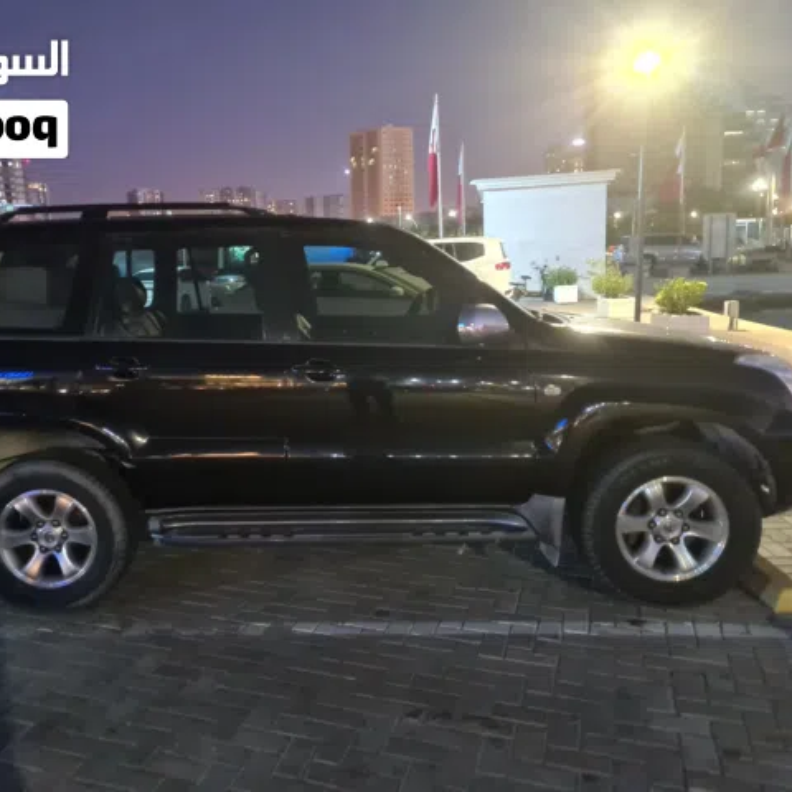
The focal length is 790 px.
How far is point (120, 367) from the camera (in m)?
3.43
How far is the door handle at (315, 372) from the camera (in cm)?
339.7
